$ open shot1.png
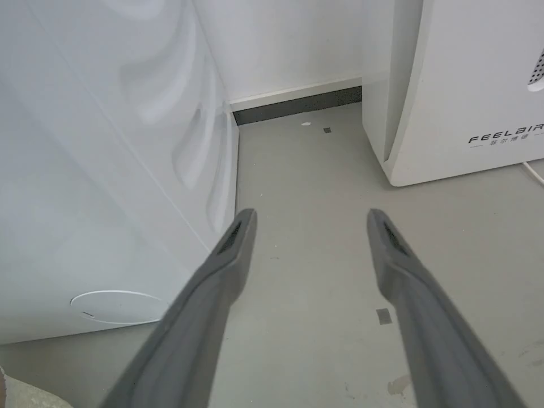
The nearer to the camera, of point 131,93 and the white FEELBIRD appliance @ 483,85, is point 131,93.
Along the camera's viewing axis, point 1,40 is 6.0 inches out.
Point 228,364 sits 15.1 inches from the camera.
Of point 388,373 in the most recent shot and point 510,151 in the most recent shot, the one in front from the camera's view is point 388,373 in the most recent shot.
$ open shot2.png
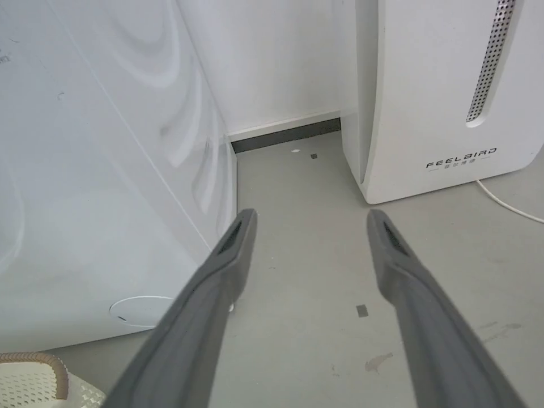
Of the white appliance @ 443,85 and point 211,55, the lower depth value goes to the white appliance @ 443,85.
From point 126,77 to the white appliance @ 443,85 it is 16.4 inches.
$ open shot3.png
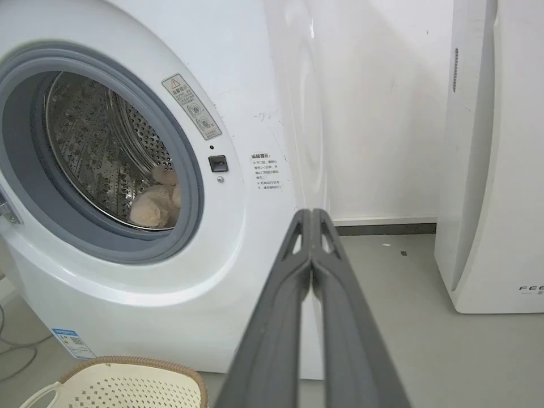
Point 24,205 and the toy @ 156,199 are 8.5 inches apart.
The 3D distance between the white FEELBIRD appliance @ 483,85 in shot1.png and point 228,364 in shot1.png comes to 19.5 inches.
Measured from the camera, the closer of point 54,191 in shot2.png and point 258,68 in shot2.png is point 54,191 in shot2.png.
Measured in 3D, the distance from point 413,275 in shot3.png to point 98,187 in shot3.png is 32.0 inches.
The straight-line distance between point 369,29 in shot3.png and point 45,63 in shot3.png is 25.7 inches.
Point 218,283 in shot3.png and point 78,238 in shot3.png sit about 10.5 inches from each other.
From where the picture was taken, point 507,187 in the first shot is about 17.3 inches away.
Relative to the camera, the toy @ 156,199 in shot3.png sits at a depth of 25.5 inches.
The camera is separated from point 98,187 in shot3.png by 25.0 inches.
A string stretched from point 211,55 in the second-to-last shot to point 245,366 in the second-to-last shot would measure 26.3 inches.
